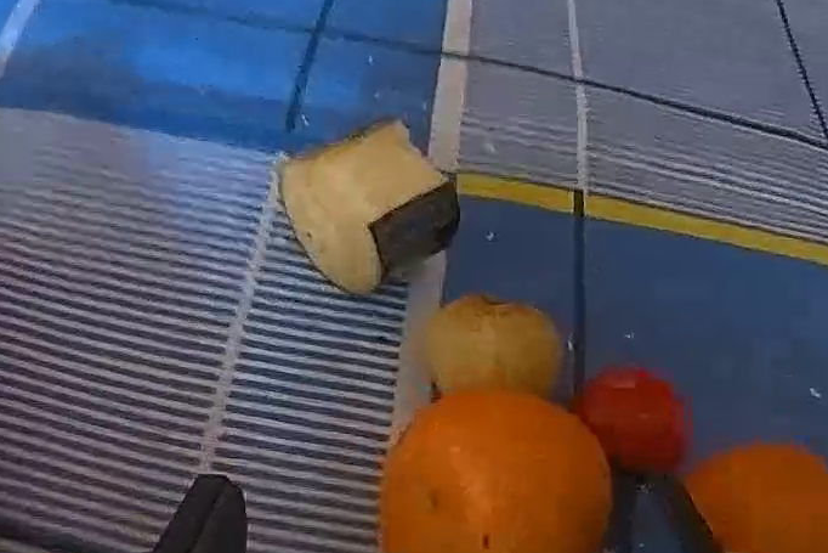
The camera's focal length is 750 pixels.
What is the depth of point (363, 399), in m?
0.156
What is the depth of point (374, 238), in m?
0.149
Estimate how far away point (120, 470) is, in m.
0.138
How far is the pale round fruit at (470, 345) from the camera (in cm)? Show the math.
Physical size ~ 3.0 cm
Edge pixels: (418, 344), (564, 347)
Size in pixels = sqrt((564 - 418)**2 + (347 - 344)**2) = 146 px
Distance = focal length * physical size / size in pixels = 750 * 3.0 / 146 = 15.4 cm
